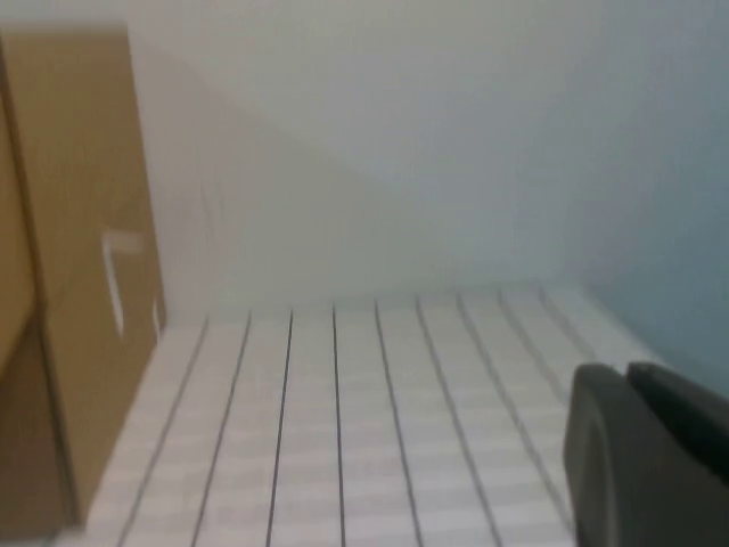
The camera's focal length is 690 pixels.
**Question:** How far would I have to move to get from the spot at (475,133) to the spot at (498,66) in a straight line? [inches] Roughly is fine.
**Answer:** 3 inches

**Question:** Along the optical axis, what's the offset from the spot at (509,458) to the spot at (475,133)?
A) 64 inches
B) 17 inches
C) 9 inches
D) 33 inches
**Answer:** C

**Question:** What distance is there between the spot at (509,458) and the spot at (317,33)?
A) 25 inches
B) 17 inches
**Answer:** B

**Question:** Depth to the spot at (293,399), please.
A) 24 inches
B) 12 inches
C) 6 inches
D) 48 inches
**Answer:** A

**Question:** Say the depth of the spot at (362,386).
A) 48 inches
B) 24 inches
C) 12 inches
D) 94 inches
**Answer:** B

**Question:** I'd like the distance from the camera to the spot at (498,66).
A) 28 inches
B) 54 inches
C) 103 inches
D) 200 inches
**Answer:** A

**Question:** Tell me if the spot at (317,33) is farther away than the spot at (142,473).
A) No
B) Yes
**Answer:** B

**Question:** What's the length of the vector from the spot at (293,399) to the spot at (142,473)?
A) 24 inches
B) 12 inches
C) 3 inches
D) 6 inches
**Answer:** D

